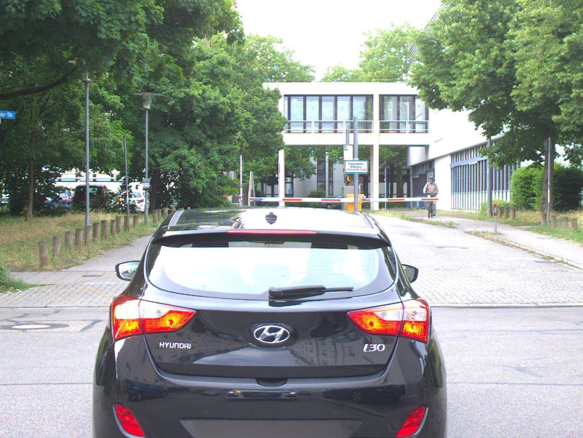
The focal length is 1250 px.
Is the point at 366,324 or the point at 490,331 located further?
the point at 490,331

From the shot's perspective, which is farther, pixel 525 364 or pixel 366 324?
pixel 525 364

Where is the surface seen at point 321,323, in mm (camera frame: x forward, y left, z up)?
(5757, -139, -477)

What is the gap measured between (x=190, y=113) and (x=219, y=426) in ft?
156

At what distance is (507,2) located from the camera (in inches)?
1683

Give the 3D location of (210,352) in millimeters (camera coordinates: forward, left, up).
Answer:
(5706, 371, -604)

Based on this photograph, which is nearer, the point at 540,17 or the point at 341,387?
the point at 341,387

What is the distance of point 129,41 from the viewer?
2489cm

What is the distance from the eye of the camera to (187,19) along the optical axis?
30266mm

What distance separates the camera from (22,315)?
651 inches

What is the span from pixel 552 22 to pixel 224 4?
1689 cm

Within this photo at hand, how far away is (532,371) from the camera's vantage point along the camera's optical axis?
36.3ft

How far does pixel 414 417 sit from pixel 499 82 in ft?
123

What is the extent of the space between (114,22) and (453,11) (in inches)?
807

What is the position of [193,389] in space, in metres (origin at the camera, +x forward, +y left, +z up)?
(5.82, 0.46, -0.79)

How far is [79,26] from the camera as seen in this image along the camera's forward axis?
27894 millimetres

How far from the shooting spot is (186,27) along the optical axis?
31.2 m

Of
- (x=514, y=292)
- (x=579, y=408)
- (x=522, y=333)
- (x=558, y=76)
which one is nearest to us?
(x=579, y=408)

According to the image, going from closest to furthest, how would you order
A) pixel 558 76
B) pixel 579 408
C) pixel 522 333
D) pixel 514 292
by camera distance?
1. pixel 579 408
2. pixel 522 333
3. pixel 514 292
4. pixel 558 76

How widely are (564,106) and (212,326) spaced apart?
38.6m

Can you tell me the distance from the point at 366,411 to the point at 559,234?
30258mm

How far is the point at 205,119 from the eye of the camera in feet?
178

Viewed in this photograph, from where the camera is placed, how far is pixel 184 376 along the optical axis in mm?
5818
